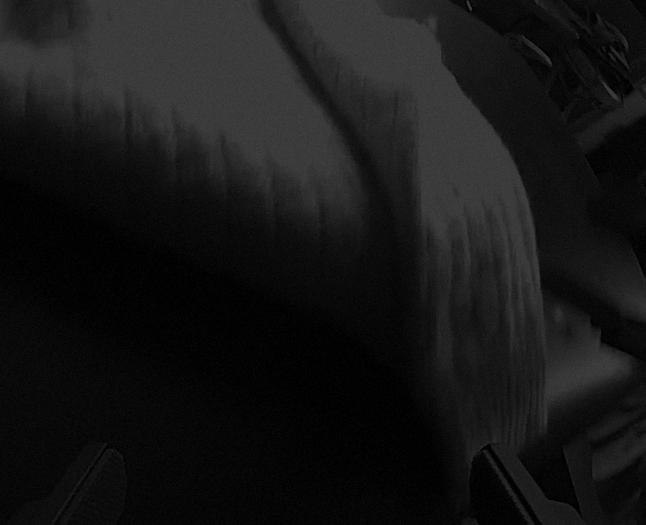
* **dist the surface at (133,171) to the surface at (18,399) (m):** 0.095
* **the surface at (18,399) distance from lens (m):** 0.159
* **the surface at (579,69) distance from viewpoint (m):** 1.563
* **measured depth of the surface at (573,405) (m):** 0.378
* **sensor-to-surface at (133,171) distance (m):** 0.192
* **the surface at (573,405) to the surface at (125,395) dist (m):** 0.341
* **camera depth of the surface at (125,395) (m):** 0.185
